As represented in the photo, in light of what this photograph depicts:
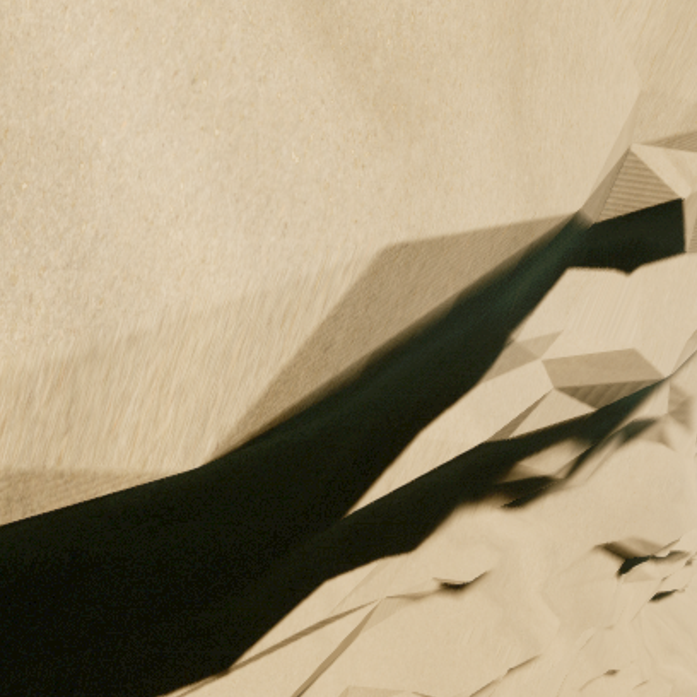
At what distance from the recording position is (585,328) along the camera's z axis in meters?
4.18

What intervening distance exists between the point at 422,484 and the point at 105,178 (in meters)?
3.70

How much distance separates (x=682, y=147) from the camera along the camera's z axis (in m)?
3.80

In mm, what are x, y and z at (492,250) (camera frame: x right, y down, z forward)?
(600, -396, 2225)

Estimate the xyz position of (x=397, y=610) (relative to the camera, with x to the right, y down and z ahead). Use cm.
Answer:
(48, 256, 508)

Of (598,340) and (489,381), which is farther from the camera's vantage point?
(598,340)

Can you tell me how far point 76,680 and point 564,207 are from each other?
136 inches

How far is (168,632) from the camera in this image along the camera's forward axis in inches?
132

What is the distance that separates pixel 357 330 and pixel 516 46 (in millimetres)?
1396

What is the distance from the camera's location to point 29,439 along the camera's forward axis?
1.32 metres

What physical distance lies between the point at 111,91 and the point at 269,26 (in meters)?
0.48

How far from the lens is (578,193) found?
2688 mm

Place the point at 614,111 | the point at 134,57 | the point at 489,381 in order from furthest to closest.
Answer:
the point at 489,381, the point at 614,111, the point at 134,57

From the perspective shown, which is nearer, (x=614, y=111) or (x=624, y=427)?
(x=614, y=111)

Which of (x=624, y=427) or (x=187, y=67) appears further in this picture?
(x=624, y=427)

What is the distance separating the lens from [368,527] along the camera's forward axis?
4.39 metres

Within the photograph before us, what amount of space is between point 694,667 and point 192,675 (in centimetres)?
1291

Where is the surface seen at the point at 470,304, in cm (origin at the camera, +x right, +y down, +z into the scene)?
(57, -19, 249)

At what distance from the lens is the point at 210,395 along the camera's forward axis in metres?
1.52

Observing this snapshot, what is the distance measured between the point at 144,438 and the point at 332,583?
10.8ft

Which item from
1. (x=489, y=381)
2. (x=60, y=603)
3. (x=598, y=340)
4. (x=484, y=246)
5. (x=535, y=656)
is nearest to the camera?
(x=484, y=246)

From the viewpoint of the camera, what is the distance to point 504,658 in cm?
544

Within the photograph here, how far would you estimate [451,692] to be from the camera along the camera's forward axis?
491 centimetres
